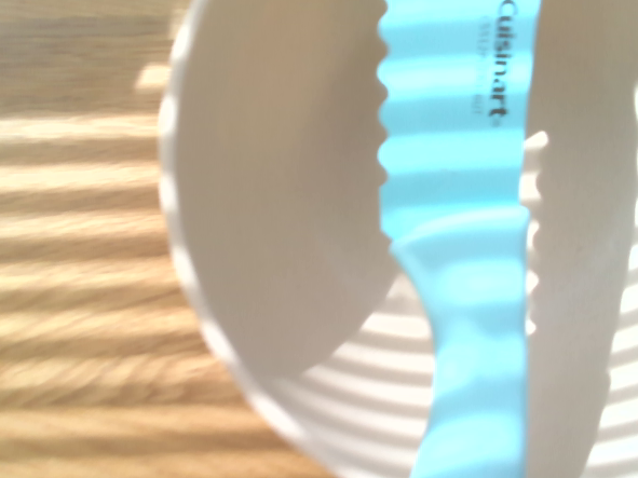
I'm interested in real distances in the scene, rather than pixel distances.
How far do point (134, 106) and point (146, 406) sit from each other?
123 mm

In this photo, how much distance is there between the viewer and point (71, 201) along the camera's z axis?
0.268m

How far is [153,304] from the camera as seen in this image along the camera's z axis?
0.269 m

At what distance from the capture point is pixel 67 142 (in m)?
0.268

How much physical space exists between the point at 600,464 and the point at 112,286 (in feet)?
0.624

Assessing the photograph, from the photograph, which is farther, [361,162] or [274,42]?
[361,162]

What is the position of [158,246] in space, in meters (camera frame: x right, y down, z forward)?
(-0.066, 0.003, 0.269)

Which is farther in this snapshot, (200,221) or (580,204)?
(580,204)

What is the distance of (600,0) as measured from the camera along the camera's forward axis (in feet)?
0.786

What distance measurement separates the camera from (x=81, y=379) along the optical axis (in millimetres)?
269

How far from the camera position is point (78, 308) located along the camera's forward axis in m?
0.269

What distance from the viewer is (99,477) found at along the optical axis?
26.8 centimetres

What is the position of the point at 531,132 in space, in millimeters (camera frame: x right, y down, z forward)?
(85, -43, 263)

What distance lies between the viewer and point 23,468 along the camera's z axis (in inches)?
10.56

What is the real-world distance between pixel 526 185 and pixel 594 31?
0.062 meters

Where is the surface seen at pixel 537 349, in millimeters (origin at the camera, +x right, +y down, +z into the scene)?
(83, 42, 252)

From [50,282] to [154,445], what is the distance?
7.9 cm

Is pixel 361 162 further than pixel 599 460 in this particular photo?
Yes

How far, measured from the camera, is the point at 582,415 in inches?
8.88

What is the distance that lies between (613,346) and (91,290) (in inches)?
7.95

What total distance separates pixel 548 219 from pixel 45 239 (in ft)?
0.667
